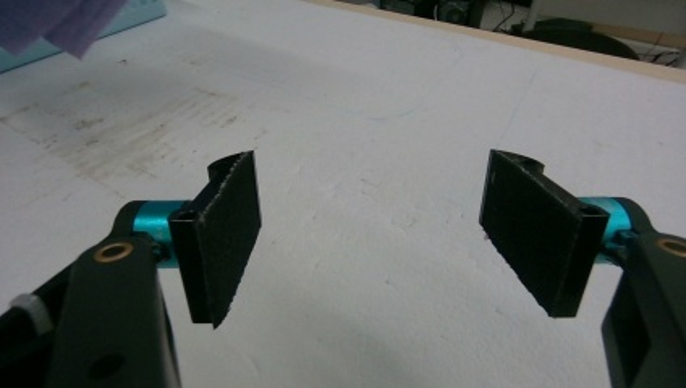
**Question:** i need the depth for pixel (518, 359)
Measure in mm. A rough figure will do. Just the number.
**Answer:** 151

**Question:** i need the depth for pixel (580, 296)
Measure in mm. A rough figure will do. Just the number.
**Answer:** 80

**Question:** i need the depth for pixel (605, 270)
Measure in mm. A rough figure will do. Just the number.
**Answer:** 181

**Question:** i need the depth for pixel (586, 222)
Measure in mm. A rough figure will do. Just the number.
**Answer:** 72

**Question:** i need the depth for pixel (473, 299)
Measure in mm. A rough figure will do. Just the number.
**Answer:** 171

